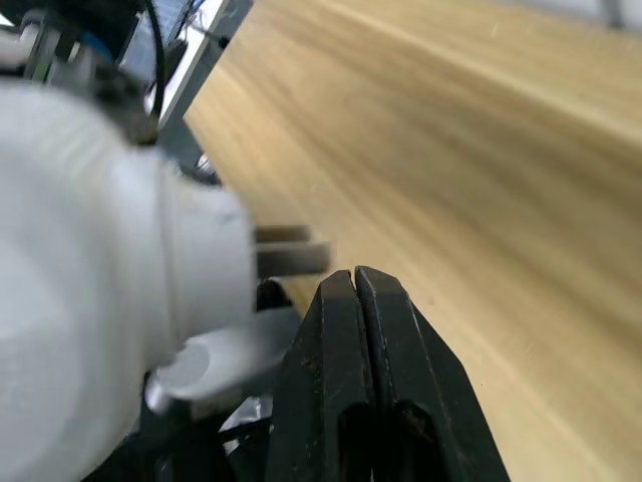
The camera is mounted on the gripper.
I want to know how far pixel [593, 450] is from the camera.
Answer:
About 19.7 centimeters
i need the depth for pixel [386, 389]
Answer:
About 6.1 centimeters
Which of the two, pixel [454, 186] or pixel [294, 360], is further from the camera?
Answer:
Pixel [454, 186]
